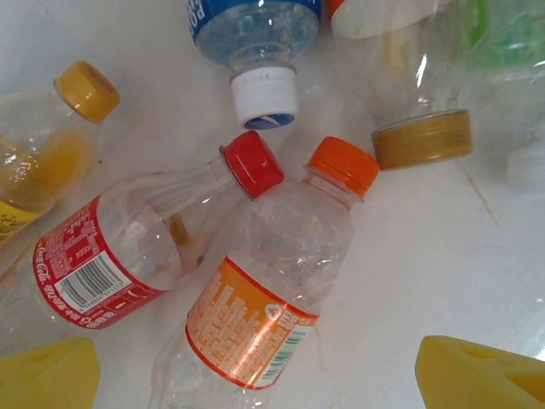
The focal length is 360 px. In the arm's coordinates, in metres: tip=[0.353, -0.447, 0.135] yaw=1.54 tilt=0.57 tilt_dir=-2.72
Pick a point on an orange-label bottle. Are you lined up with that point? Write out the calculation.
Orange-label bottle: pixel (264, 309)
Where the gripper would land: (293, 313)
Gap right in the image ≈ -0.011 m
Gap up in the image ≈ 0.003 m
Image right, in the arm's axes = (cos(yaw), sin(yaw)) = (cos(1.54), sin(1.54)) = (0.031, 1.000)
Image up, in the arm's axes = (-sin(yaw), cos(yaw)) = (-1.000, 0.031)
Move = gap right × image right + gap up × image up = -0.011 × (0.031, 1.000) + 0.003 × (-1.000, 0.031) = (-0.003, -0.011) m
Goal = tip + move = (0.353, -0.447) + (-0.003, -0.011) = (0.350, -0.458) m
Distance to move = √((-0.003)² + (-0.011)²) = 0.011 m
Lined up (within 0.02 m)? 0.011 < 0.02, so yes
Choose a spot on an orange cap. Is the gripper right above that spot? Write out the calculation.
Orange cap: pixel (342, 166)
Where the gripper would land: (293, 313)
Gap right in the image ≈ 0.020 m
Gap up in the image ≈ 0.062 m
Image right, in the arm's axes = (cos(yaw), sin(yaw)) = (cos(1.54), sin(1.54)) = (0.031, 1.000)
Image up, in the arm's axes = (-sin(yaw), cos(yaw)) = (-1.000, 0.031)
Move = gap right × image right + gap up × image up = 0.020 × (0.031, 1.000) + 0.062 × (-1.000, 0.031) = (-0.061, 0.022) m
Goal = tip + move = (0.353, -0.447) + (-0.061, 0.022) = (0.292, -0.425) m
Distance to move = √((-0.061)² + 0.022²) = 0.065 m
Lined up (within 0.02 m)? 0.065 ≥ 0.02, so no
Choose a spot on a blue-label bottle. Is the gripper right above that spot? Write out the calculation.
Blue-label bottle: pixel (250, 32)
Where the gripper would land: (293, 313)
Gap right in the image ≈ -0.017 m
Gap up in the image ≈ 0.121 m
Image right, in the arm's axes = (cos(yaw), sin(yaw)) = (cos(1.54), sin(1.54)) = (0.031, 1.000)
Image up, in the arm's axes = (-sin(yaw), cos(yaw)) = (-1.000, 0.031)
Move = gap right × image right + gap up × image up = -0.017 × (0.031, 1.000) + 0.121 × (-1.000, 0.031) = (-0.122, -0.013) m
Goal = tip + move = (0.353, -0.447) + (-0.122, -0.013) = (0.231, -0.460) m
Distance to move = √((-0.122)² + (-0.013)²) = 0.123 m
Lined up (within 0.02 m)? 0.123 ≥ 0.02, so no
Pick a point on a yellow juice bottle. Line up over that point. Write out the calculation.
Yellow juice bottle: pixel (12, 183)
Where the gripper would land: (293, 313)
Gap right in the image ≈ -0.158 m
Gap up in the image ≈ 0.063 m
Image right, in the arm's axes = (cos(yaw), sin(yaw)) = (cos(1.54), sin(1.54)) = (0.031, 1.000)
Image up, in the arm's axes = (-sin(yaw), cos(yaw)) = (-1.000, 0.031)
Move = gap right × image right + gap up × image up = -0.158 × (0.031, 1.000) + 0.063 × (-1.000, 0.031) = (-0.068, -0.156) m
Goal = tip + move = (0.353, -0.447) + (-0.068, -0.156) = (0.285, -0.603) m
Distance to move = √((-0.068)² + (-0.156)²) = 0.170 m
Lined up before moving (within 0.02 m)? 0.170 ≥ 0.02, so no
